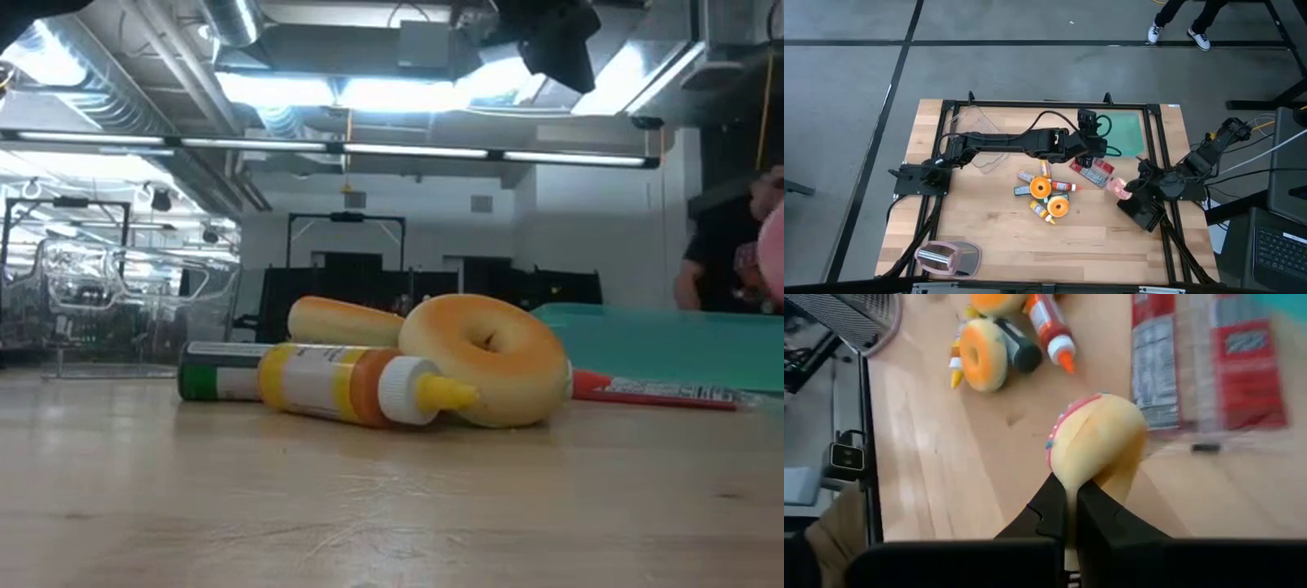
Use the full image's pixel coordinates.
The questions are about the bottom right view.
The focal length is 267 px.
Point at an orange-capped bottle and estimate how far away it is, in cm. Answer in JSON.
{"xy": [1047, 327], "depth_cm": 27.9}
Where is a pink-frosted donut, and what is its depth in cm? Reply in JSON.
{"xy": [1099, 441], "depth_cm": 9.7}
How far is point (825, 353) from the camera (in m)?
0.671
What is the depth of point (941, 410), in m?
0.376
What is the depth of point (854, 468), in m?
0.394
